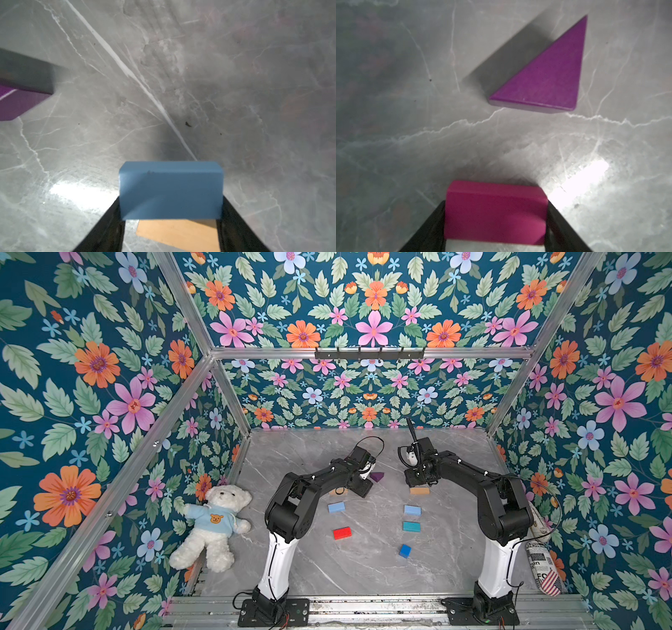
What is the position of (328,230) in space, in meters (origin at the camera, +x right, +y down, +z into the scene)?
(0.156, 0.095, 0.144)

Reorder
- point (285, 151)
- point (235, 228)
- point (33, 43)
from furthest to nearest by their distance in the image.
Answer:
point (285, 151)
point (33, 43)
point (235, 228)

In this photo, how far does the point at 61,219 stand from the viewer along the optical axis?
0.413 feet

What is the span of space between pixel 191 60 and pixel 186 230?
13.5 centimetres

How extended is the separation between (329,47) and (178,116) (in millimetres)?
148

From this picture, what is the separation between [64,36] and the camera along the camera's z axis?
11.5 centimetres

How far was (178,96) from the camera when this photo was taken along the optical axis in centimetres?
12.5

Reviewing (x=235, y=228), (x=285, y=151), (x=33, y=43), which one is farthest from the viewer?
(x=285, y=151)

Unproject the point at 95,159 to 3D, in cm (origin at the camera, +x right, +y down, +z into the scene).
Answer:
(-6.5, 2.8, 12.3)

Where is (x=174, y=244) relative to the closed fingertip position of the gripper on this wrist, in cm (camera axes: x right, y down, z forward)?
(0.8, 4.5, 2.6)

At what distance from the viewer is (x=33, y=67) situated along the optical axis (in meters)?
0.115

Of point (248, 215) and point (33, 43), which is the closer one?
point (33, 43)

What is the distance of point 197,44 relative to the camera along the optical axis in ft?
0.403

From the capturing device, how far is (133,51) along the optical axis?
120mm

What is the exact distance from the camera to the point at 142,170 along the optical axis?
0.258 ft

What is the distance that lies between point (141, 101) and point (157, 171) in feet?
0.212

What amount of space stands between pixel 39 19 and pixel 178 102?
13.4 centimetres

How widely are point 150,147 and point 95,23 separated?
109 mm

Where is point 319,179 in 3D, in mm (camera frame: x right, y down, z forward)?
(143, 47, 140)

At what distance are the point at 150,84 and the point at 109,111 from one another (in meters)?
0.042

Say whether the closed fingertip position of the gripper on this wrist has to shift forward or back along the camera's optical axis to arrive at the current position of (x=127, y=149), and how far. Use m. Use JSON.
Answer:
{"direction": "forward", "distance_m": 0.029}

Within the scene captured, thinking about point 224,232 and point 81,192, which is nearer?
point 224,232

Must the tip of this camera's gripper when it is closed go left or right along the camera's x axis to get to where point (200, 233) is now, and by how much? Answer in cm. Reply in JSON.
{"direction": "right", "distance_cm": 3.0}

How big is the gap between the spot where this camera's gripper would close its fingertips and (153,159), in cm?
3.9

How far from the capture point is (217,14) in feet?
0.401

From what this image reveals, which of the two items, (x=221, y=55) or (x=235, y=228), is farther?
(x=221, y=55)

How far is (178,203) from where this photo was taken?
0.081 m
